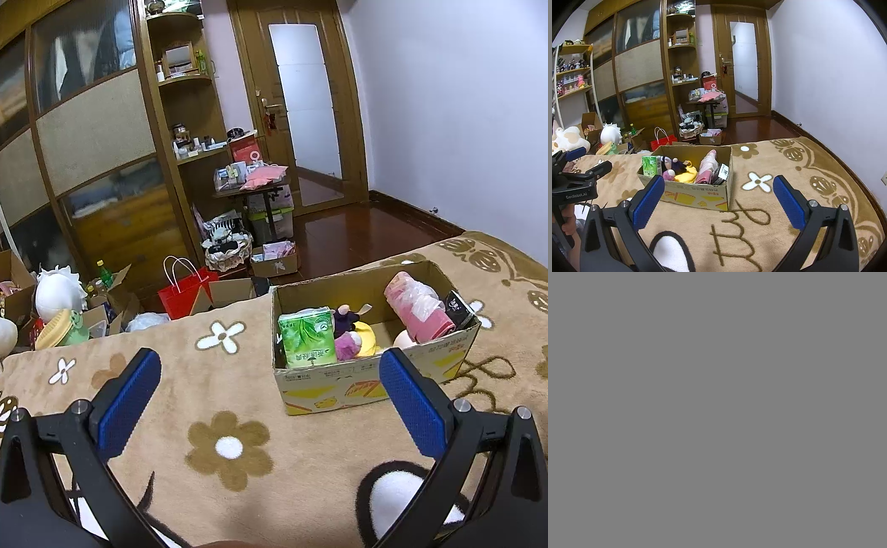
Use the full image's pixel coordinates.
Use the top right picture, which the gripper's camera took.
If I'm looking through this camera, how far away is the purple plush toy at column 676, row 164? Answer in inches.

13.8 in

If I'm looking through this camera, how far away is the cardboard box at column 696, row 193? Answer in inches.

10.7 in

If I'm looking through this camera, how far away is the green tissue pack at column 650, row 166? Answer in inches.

11.5 in

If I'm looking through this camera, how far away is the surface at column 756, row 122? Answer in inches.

77.9 in

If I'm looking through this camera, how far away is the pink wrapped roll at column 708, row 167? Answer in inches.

11.4 in

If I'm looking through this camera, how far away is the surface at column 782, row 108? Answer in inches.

73.9 in

